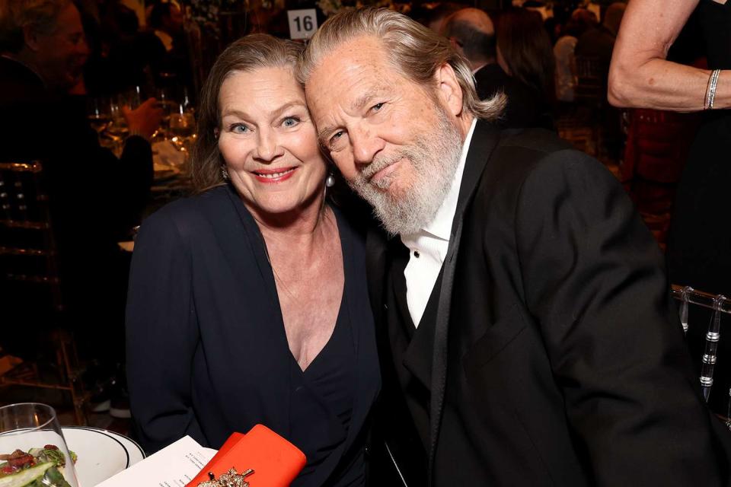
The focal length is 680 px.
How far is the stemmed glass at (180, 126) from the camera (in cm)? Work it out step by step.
Edge pixels: (186, 107), (186, 149)
Actual span ≈ 26.2 cm
Span in the image = 149 - 107 = 42 px
Distance from the camera = focal length * actual span / span in the image = 680 * 26.2 / 42 = 424.2 cm
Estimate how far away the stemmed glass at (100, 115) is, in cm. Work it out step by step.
Edge pixels: (93, 97), (103, 133)
Actual span ≈ 23.6 cm
Span in the image = sqrt((103 - 93)^2 + (133 - 97)^2) = 37 px
Distance from the camera = focal length * actual span / span in the image = 680 * 23.6 / 37 = 433.7 cm
